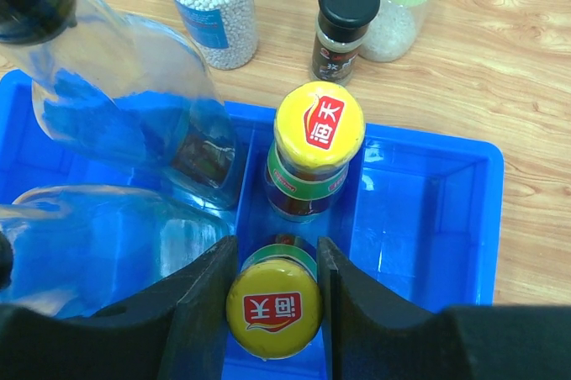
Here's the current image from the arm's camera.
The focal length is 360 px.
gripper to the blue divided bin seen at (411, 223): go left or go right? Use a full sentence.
Compared with the jaws, the blue divided bin seen at (411, 223) is off to the right.

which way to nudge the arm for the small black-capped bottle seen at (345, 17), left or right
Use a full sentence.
With the gripper as reference, the small black-capped bottle seen at (345, 17) sits to the right.

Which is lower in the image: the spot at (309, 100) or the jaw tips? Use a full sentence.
In the image, the jaw tips appear lower than the spot at (309, 100).

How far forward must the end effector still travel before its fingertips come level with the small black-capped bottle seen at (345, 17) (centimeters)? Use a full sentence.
Projected onto the approach axis, the distance from the fingertips to the small black-capped bottle seen at (345, 17) comes to 15.8 centimeters.

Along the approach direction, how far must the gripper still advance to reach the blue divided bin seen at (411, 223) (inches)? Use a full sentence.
Counting only the direction the gripper points, the blue divided bin seen at (411, 223) is ahead of the jaw tips by 4.3 inches.

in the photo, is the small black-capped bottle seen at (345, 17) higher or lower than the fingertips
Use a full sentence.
The small black-capped bottle seen at (345, 17) is higher in the photo.

